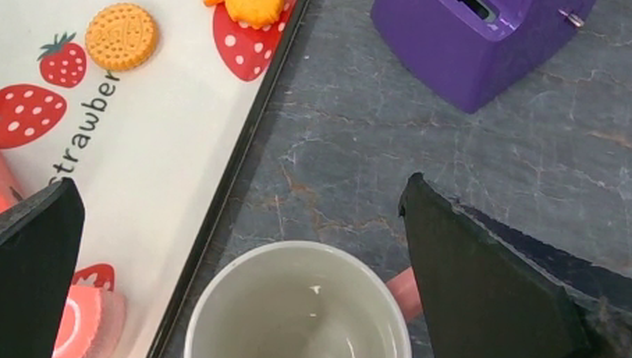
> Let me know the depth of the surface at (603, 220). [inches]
13.5
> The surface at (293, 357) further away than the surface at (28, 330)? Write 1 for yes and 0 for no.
1
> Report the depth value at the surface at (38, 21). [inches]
15.3
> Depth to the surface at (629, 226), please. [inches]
13.4
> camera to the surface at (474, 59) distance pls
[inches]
12.8
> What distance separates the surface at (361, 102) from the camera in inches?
14.5
